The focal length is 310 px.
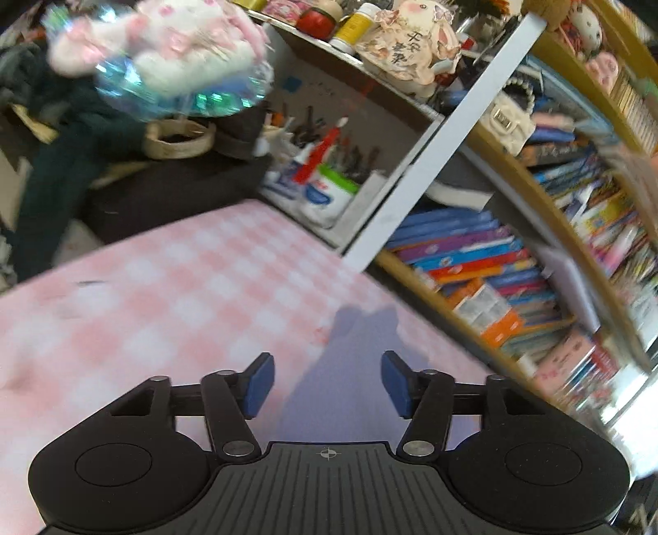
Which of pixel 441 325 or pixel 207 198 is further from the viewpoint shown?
pixel 441 325

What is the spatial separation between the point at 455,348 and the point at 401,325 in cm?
15.4

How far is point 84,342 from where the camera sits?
130 mm

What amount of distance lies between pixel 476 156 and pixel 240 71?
0.47 metres

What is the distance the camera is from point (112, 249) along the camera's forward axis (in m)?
0.20

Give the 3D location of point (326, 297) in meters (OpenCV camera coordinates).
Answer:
(-0.005, 0.017, 0.367)

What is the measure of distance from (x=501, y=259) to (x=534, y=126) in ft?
0.91

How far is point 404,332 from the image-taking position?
0.43m

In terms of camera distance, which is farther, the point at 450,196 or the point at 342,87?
the point at 342,87

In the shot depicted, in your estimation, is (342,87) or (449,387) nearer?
(449,387)

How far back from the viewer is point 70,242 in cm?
20.0

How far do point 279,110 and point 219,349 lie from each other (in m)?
0.62

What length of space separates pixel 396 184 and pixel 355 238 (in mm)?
122

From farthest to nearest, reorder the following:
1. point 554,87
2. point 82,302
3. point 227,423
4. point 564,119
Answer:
point 564,119
point 554,87
point 82,302
point 227,423

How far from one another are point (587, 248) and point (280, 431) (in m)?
0.63

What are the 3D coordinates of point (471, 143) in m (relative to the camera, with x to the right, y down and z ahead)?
(0.272, -0.271, 0.503)

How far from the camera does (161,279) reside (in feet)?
0.70

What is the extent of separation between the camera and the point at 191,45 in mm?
250

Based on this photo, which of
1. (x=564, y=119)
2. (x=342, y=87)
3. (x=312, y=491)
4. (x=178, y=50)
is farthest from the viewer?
(x=342, y=87)

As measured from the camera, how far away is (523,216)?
577mm

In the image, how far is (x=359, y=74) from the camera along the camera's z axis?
490 mm

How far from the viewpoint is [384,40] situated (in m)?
0.38

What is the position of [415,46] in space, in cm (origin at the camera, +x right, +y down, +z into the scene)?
(13.6, -37.8, 36.8)
